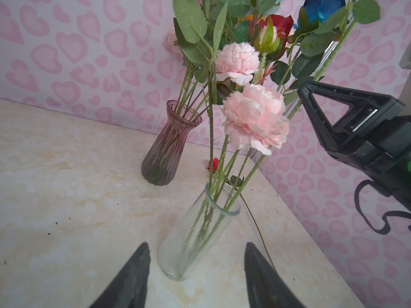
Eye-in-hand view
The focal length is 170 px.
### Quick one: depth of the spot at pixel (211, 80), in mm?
It's roughly 201 mm from the lens.

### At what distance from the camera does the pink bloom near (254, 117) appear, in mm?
I'd estimate 168 mm.

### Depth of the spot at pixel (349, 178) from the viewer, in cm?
Roughly 69.9 cm from the viewpoint.

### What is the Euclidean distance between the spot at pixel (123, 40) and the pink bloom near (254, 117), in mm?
That's roughly 531 mm.

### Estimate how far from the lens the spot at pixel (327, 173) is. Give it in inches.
The depth is 29.8 in.

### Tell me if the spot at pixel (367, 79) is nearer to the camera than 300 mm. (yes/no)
No

